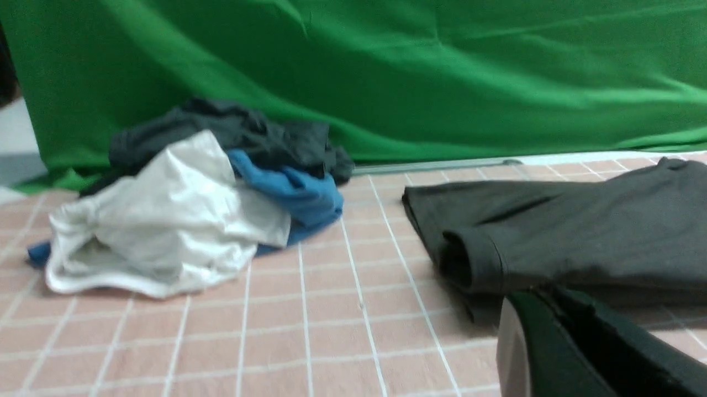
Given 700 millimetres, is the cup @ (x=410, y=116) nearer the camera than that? I can't see the cup here.
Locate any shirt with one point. (x=580, y=220)
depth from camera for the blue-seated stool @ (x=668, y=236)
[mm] I can't tell, because I don't see any blue-seated stool.
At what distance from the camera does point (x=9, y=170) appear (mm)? 670 millimetres.
